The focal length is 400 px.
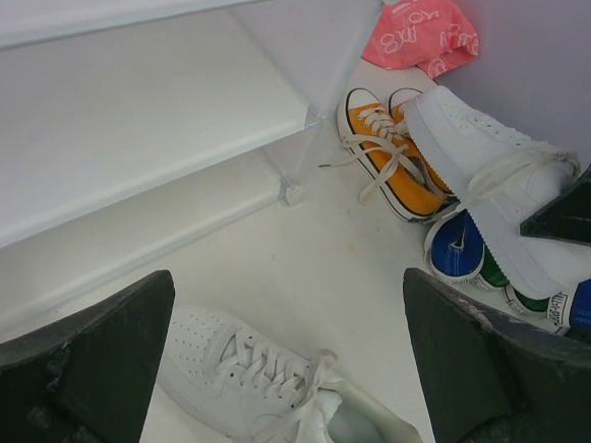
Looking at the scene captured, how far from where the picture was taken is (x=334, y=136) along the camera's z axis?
65.1 cm

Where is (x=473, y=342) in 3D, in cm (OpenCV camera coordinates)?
(3.9, 2.6, 8.6)

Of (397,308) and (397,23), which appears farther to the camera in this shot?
(397,23)

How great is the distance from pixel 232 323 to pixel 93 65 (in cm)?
30.0

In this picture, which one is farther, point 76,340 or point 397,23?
point 397,23

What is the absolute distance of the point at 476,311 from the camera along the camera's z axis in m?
0.097

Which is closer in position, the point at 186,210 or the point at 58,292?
the point at 58,292

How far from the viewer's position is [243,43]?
473 mm

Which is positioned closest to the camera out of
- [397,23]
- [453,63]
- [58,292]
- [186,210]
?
[58,292]

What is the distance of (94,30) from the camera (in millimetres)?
199

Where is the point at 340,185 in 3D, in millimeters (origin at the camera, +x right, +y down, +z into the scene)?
(68, -55, 605)

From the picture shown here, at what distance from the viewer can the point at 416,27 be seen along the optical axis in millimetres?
744

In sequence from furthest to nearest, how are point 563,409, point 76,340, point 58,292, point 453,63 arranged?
point 453,63 > point 58,292 > point 76,340 > point 563,409

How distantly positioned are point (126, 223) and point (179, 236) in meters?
0.066

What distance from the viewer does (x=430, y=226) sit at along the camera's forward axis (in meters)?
0.610

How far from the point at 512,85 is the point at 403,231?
406mm

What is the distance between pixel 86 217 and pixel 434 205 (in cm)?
46.4

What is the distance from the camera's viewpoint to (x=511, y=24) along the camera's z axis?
28.05 inches

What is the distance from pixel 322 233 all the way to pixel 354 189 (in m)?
0.098

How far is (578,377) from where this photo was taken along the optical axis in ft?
0.175

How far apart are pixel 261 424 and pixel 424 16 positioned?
2.425 ft

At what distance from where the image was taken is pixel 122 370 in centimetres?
10.7

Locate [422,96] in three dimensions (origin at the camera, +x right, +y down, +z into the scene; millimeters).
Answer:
(159, -158, 498)
